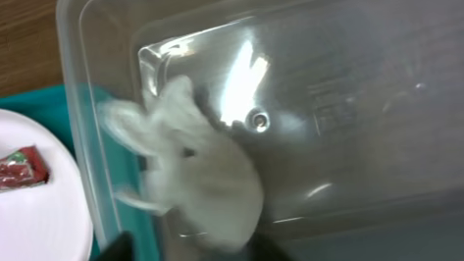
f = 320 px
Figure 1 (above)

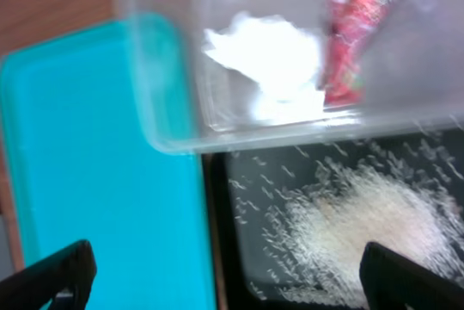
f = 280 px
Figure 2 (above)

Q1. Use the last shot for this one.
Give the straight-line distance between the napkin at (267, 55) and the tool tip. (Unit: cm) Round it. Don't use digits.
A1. Twenty-one centimetres.

